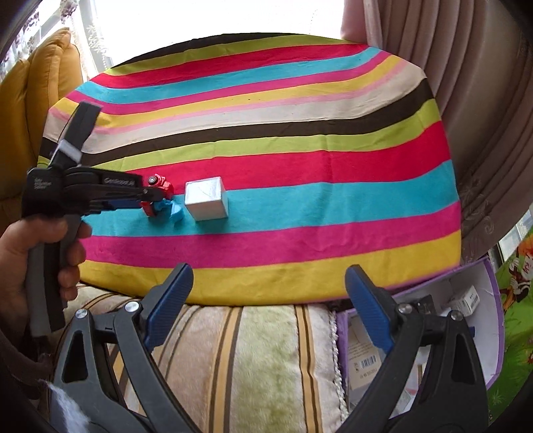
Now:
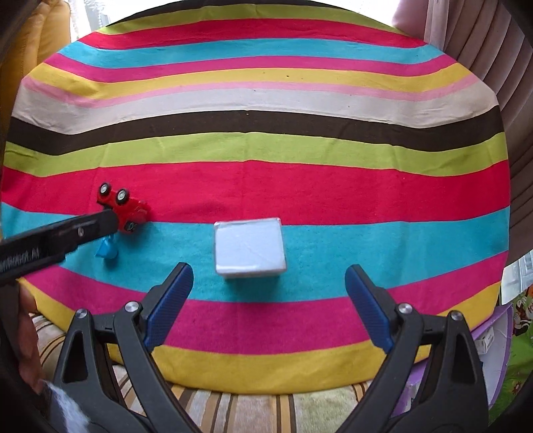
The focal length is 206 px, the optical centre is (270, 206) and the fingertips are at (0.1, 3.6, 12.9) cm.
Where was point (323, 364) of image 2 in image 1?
[257, 277]
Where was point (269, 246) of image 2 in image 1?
[213, 190]
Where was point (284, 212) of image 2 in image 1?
[234, 183]
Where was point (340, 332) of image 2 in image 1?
[269, 254]
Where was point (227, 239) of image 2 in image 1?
[192, 189]
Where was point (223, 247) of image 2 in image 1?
[189, 192]
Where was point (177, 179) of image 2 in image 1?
[171, 172]
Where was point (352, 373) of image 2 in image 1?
[282, 290]
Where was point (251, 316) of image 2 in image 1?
[208, 242]
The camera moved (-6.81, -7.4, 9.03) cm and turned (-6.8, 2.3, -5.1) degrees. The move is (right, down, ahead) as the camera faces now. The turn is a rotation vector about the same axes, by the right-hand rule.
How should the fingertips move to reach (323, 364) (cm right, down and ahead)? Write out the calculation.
Same point in image 1: (257, 277)
Lens distortion: too large to triangulate
Depth ≈ 12.0 cm
Right of the camera ≈ 4.1 cm
Down from the camera ≈ 12.2 cm
From the fingertips = (right, down, depth) − fingertips = (4.1, 12.2, 12.0) − (0.1, 3.6, 12.9) = (4.0, 8.6, -0.9) cm
Between the fingers? no
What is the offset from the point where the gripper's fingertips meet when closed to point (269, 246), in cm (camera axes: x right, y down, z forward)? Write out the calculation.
Same point in image 1: (213, 190)
Lens distortion: small
Without the rotation = (213, 190) rotated by (6.8, -2.3, 5.1) degrees = (206, 159)
Parallax in y = 159 − 246 = -87 px
Pixels from centre = 159 − 206 = -47 px
Depth = (focal length × move down − pixels from centre × move ahead) ÷ parallax = (206 × (-7.4) − (-47) × 9.03) ÷ (-87) = (-1524.4 − (-424.41)) ÷ (-87) = -1099.99 ÷ (-87) = 12.6 cm
Right of the camera = (x − centre x) × depth ÷ focal length = (269 − 270) × 12.6 ÷ 206 = -0.1 cm
Down from the camera = (y − centre y) × depth ÷ focal length = (246 − 206) × 12.6 ÷ 206 = 2.4 cm
From the fingertips = (right, down, depth) − fingertips = (-0.1, 2.4, 12.6) − (0.1, 3.6, 12.9) = (-0.2, -1.2, -0.3) cm
Between the fingers? maybe
